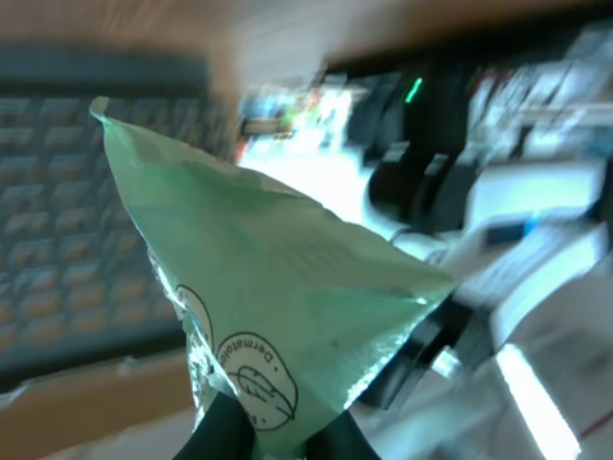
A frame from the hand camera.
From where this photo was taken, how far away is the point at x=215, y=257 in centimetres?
9
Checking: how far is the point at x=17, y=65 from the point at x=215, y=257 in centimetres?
32
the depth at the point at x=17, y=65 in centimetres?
30
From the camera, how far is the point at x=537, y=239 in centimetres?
46
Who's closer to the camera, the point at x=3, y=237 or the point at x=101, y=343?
point at x=3, y=237
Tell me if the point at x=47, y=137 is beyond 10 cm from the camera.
Yes
